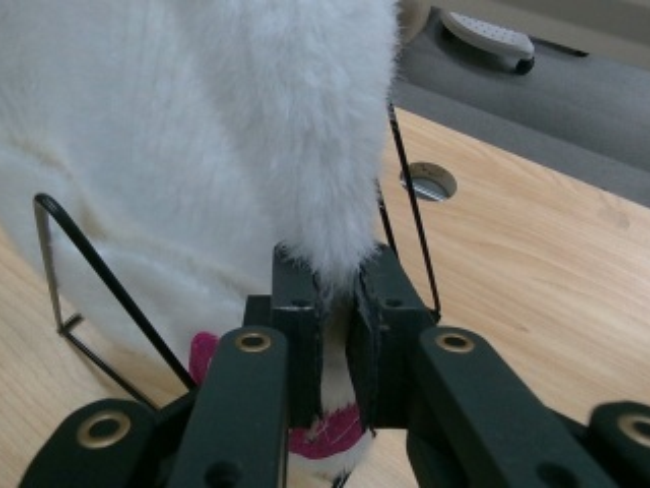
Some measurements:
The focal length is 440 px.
Compute the depth of pixel (x=289, y=291) in camera coordinates.
=> ~0.083 meters
How far is pixel (x=47, y=181) to pixel (x=411, y=84)?
=> ~1.603 meters
How far into the scene is pixel (x=88, y=379), counting from the camera?
=> ~0.251 meters
Which is farther out, pixel (x=210, y=212) or pixel (x=543, y=37)?
=> Pixel (x=543, y=37)
